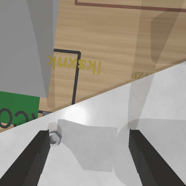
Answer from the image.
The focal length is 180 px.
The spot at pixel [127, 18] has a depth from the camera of sixteen centimetres.
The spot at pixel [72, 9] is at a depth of seventeen centimetres.
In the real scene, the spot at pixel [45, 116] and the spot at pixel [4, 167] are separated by seven centimetres, point to point.
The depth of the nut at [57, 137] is seventeen centimetres.
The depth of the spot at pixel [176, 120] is sixteen centimetres.
